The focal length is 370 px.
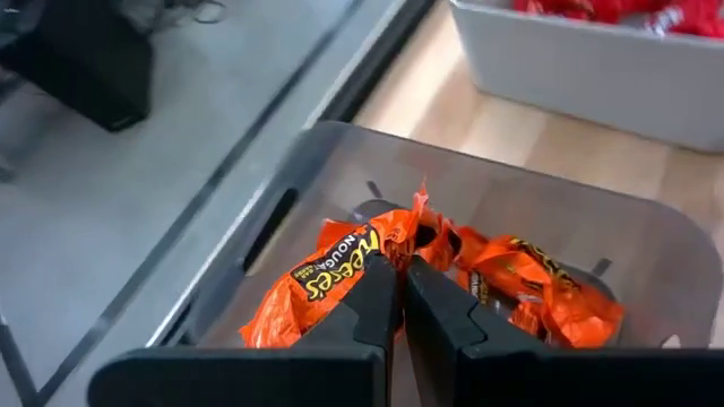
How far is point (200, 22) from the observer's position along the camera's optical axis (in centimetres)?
221.1

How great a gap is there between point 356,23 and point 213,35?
35.81 inches

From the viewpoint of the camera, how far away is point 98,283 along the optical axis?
1511mm

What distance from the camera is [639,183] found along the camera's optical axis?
8.48 inches

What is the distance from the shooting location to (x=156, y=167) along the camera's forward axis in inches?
67.50

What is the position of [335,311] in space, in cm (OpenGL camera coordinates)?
(-0.6, -2.0, -7.1)

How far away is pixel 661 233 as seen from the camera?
0.20 metres

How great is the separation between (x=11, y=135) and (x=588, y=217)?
3162mm

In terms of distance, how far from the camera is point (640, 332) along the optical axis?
0.18 meters

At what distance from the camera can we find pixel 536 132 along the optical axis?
0.25 meters

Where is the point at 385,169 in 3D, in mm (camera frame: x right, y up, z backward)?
(15, 29, -278)

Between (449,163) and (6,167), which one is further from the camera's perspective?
(6,167)

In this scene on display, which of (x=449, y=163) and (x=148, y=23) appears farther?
(x=148, y=23)

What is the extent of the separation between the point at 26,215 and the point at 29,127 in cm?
72.7

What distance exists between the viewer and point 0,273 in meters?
1.75

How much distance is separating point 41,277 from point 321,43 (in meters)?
1.68

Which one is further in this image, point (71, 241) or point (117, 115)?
point (117, 115)
